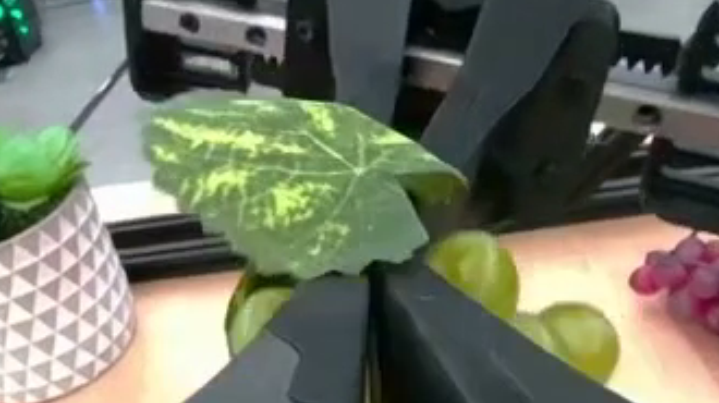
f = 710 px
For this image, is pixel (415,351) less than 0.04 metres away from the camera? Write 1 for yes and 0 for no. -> 0
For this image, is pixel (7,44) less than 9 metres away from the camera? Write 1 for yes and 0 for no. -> 1
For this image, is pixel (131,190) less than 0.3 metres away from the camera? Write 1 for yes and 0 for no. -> 0
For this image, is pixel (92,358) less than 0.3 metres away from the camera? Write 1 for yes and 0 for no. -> 0
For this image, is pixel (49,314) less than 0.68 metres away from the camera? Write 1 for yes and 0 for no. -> 1
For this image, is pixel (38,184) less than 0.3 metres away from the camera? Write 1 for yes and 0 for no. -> 0
